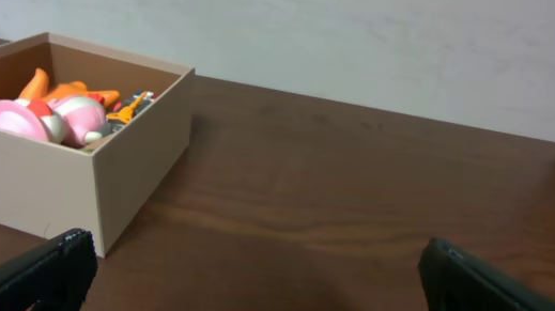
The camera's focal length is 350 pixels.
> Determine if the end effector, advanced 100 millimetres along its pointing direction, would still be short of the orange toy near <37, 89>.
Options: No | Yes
Yes
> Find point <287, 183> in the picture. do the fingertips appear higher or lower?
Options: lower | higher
lower
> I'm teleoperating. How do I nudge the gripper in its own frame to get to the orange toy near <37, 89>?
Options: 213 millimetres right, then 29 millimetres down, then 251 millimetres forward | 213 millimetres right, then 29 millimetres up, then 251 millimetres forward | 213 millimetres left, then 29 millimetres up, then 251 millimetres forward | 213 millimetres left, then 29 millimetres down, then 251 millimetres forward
213 millimetres left, then 29 millimetres down, then 251 millimetres forward
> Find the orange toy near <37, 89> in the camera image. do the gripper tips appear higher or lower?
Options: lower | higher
lower
